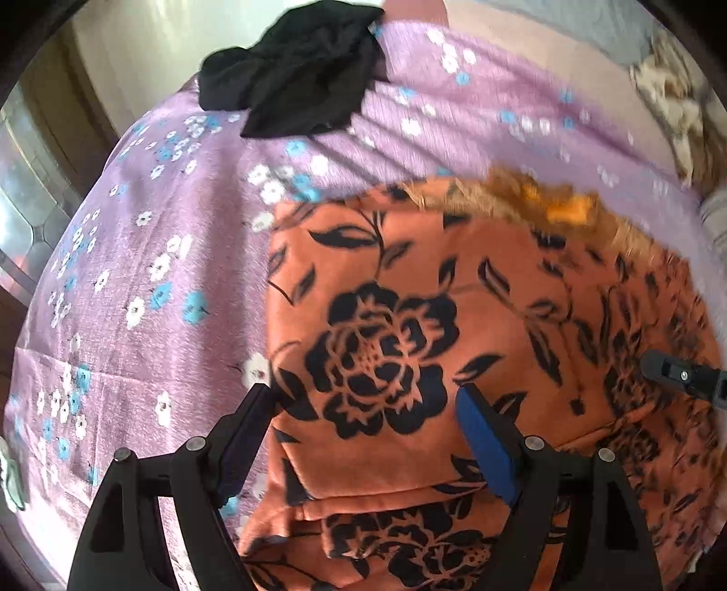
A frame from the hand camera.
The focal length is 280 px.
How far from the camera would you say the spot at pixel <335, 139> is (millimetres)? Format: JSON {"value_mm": 240}
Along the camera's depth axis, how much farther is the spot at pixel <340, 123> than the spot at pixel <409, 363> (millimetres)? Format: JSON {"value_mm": 128}
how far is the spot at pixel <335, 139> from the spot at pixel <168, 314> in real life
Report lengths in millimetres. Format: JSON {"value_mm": 220}
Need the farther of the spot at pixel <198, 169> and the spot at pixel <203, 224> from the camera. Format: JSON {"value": "spot at pixel <198, 169>"}
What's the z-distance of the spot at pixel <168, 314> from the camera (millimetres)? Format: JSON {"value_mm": 158}
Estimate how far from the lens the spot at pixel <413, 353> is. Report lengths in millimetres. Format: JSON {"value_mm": 120}
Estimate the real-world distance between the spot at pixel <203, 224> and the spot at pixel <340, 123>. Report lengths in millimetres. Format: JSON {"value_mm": 177}
